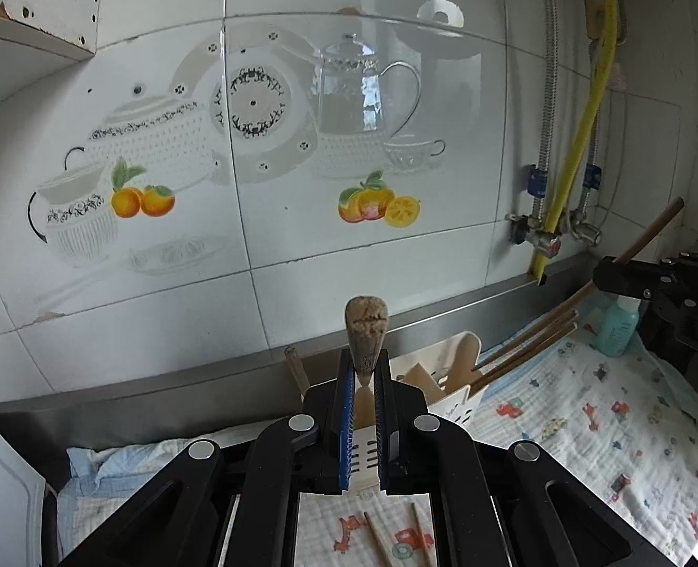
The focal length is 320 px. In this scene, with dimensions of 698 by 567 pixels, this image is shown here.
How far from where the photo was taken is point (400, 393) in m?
0.095

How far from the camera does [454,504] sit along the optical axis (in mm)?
50

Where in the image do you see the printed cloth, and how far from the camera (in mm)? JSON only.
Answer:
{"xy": [599, 421], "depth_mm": 342}

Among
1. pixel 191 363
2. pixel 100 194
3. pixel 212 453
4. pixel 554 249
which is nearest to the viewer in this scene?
pixel 212 453

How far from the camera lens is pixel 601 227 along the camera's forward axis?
1.699ft

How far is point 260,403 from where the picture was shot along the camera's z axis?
37.8cm

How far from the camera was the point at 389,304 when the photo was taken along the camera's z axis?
41.8 cm

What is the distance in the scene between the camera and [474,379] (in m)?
0.336

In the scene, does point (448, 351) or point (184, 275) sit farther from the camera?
point (448, 351)

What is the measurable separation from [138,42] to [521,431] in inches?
24.19

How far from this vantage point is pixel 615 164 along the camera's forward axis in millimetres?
445

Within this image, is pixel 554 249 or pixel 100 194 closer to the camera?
pixel 100 194

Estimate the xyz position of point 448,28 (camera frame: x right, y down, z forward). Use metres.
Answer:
(0.105, -0.281, 0.263)

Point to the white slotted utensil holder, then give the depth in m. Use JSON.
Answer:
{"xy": [460, 400], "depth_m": 0.292}

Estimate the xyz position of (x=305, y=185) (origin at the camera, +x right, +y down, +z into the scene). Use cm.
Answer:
(-4.3, -9.5, 30.4)

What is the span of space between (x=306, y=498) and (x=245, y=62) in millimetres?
449

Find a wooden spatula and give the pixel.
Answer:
(367, 326)

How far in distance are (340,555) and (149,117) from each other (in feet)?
1.500

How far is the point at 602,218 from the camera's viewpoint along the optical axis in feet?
1.674

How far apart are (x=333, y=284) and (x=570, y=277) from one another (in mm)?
484
